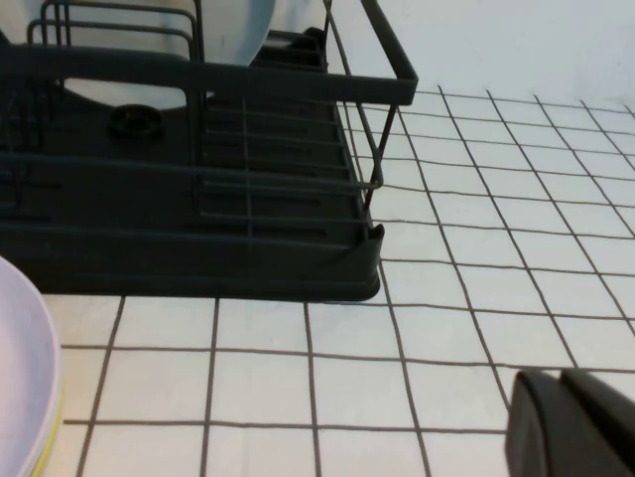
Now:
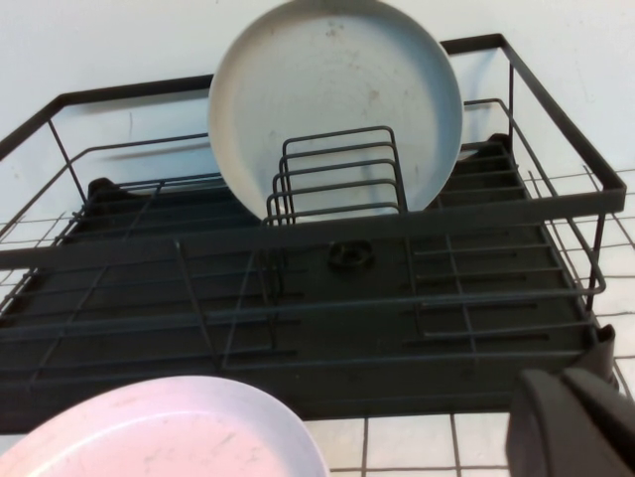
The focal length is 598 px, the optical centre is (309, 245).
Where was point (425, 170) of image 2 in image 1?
[231, 42]
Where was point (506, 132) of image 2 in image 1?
[322, 27]
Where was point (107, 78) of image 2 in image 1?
out of view
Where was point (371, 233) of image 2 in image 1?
[147, 79]
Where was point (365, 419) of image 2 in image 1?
[122, 297]
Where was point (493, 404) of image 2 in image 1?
[263, 291]
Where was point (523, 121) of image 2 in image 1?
[340, 20]
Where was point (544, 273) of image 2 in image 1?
[332, 171]
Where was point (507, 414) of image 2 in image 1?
[275, 302]
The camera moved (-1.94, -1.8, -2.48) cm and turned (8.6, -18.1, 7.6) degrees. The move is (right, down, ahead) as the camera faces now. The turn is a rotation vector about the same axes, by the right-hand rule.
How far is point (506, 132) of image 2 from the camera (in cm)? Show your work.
Same point in image 1: (322, 27)
Lens distortion: small
With the camera's turn undone = (322, 27) rotated by (-8.6, 18.1, -7.6) degrees = (490, 104)
Disparity in y = 104 − 132 = -28 px
Pixels from centre = 104 − 245 = -141 px
Depth = (focal length × move down − pixels from centre × move ahead) / disparity = (598 × (-1.8) − (-141) × (-2.48)) / (-28) = (-1076.4 − 349.68) / (-28) = -1426.08 / (-28) = 50.9 cm
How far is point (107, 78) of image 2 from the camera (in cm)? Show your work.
Same point in image 1: out of view, so can't triangulate
Depth by eye ≈ 53.0 cm
